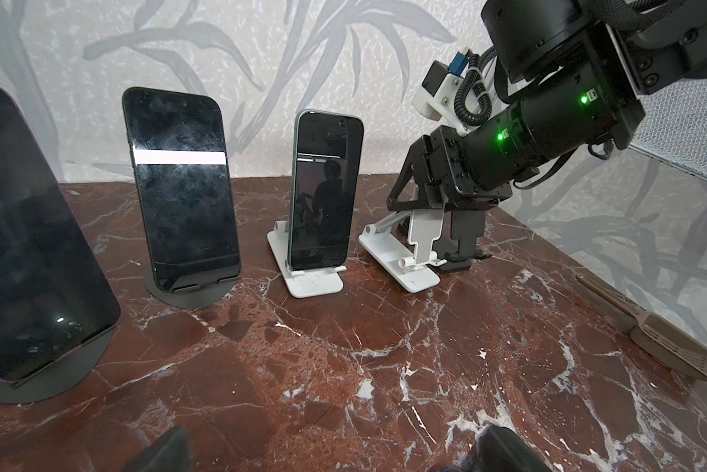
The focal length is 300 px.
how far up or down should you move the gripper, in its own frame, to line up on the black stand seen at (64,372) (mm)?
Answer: 73 millimetres down
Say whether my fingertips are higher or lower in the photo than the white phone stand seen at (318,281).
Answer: lower
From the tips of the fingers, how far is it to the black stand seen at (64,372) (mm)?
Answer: ~234 millimetres
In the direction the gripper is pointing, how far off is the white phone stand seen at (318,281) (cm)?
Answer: ~24.3 centimetres
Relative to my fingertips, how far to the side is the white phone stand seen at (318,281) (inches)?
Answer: 0.8 inches left
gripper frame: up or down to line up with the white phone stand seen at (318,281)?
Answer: down
